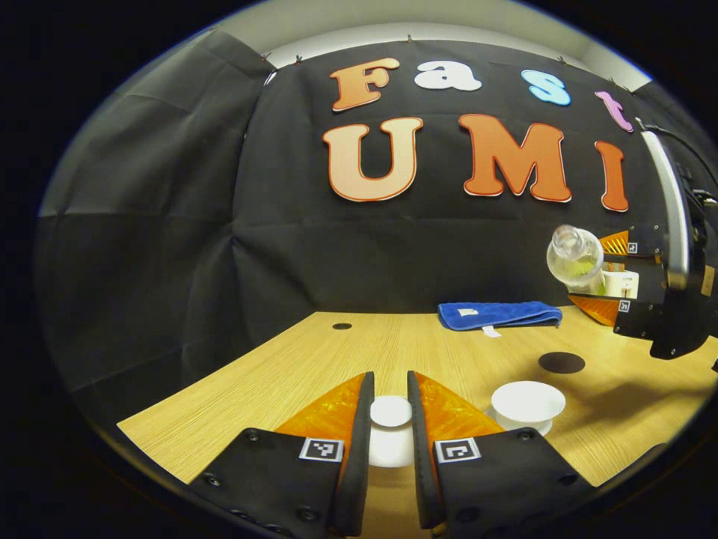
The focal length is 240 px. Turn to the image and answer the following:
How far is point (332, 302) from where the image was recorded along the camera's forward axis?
29.92 inches

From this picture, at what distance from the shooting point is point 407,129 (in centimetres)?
60.5

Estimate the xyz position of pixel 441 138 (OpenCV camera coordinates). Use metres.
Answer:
(0.234, -0.455, 0.591)

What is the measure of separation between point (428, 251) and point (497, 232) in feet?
0.73

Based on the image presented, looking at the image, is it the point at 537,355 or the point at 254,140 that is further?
the point at 254,140

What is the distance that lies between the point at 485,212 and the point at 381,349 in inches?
20.26

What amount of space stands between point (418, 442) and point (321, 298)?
71.2 centimetres

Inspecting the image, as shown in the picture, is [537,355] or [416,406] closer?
[416,406]

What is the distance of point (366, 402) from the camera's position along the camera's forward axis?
0.331 feet

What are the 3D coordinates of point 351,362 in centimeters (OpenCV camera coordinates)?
(-1.9, 20.1, 42.5)

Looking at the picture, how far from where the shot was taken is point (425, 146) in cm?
60.7

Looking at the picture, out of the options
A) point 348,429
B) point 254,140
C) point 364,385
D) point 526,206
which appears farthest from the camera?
point 254,140

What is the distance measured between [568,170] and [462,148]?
367mm

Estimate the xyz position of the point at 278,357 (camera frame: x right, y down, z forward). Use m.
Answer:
(-0.167, 0.198, 0.436)

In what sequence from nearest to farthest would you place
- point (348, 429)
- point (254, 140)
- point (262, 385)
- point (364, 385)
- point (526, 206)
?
point (348, 429) → point (364, 385) → point (262, 385) → point (526, 206) → point (254, 140)

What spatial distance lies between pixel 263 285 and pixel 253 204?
29.1 centimetres

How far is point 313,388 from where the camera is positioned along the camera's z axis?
32.5cm

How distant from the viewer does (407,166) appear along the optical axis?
63.3cm

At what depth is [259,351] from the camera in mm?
458

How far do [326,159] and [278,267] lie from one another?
0.41 m

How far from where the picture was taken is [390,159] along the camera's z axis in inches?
25.19

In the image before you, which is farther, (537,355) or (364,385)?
(537,355)

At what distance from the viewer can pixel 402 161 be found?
633 millimetres
